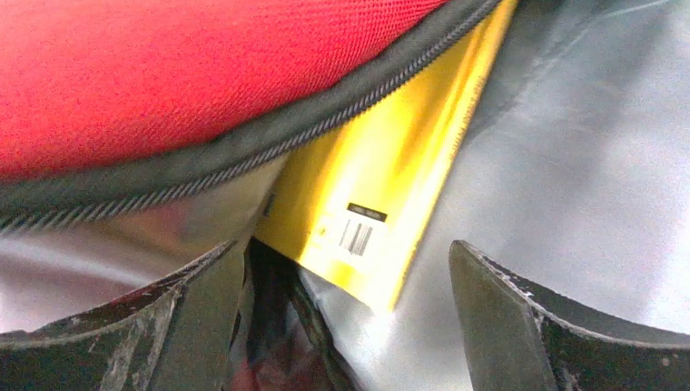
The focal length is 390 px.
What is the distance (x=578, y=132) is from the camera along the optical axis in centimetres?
17.6

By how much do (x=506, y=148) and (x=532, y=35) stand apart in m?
0.06

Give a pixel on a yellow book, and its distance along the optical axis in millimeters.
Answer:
(399, 149), 208 millimeters

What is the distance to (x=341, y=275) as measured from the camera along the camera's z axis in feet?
0.71

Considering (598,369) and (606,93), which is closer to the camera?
(598,369)

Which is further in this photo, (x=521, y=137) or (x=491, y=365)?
(x=521, y=137)

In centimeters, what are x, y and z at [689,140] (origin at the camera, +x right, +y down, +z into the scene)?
(13.5, -2.2, 14.8)

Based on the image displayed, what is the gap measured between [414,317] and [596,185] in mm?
104

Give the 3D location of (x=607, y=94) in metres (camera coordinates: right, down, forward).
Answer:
(0.119, -0.046, 0.172)

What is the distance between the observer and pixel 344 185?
230 millimetres

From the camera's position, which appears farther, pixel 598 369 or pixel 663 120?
pixel 663 120

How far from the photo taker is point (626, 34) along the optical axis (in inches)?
6.81

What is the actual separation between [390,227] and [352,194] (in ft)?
0.11

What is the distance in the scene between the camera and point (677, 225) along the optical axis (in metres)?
0.14

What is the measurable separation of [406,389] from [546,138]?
0.14 meters

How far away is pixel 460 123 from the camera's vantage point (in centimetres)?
19.5

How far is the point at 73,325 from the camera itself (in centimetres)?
7.4

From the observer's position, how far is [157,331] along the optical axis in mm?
82
